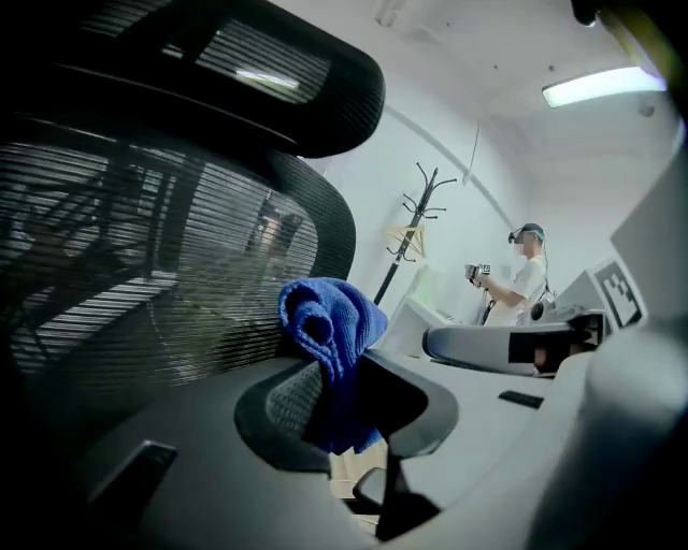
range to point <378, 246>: 127.7cm
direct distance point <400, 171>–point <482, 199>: 105.8cm
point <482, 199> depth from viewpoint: 134.5cm
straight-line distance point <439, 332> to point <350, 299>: 7.3cm
